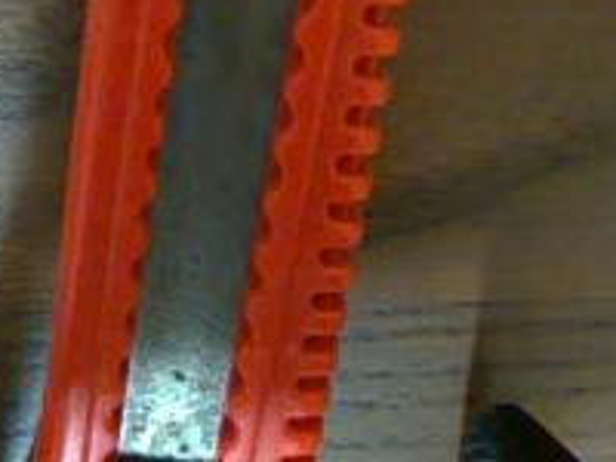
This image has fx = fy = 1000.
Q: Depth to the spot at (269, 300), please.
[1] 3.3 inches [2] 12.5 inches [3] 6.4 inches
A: [1] 3.3 inches
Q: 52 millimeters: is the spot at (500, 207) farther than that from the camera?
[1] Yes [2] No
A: [1] Yes
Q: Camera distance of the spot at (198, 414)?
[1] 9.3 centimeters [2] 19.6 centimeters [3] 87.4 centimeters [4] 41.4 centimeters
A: [1] 9.3 centimeters
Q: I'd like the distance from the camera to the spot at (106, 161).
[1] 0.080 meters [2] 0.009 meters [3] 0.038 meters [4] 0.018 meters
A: [1] 0.080 meters
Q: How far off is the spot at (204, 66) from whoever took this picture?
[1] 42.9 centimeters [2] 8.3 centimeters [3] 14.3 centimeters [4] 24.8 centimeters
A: [2] 8.3 centimeters
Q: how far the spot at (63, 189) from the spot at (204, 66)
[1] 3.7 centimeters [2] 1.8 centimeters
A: [2] 1.8 centimeters
